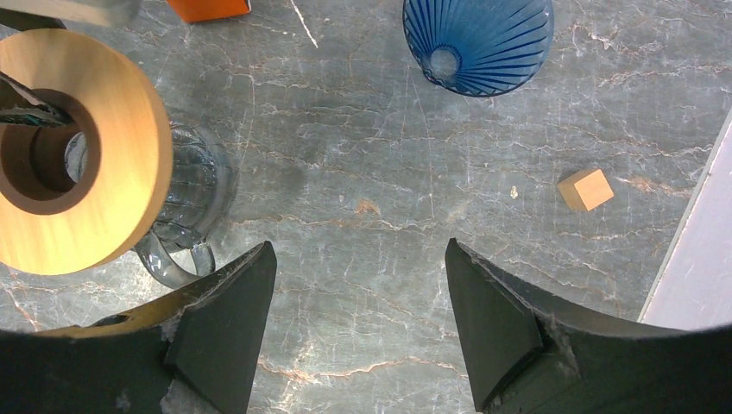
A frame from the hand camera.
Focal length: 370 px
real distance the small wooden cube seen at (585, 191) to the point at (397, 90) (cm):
16.8
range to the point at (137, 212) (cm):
17.3
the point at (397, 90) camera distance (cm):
30.3
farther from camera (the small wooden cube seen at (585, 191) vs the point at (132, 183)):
small wooden cube seen at (585, 191)
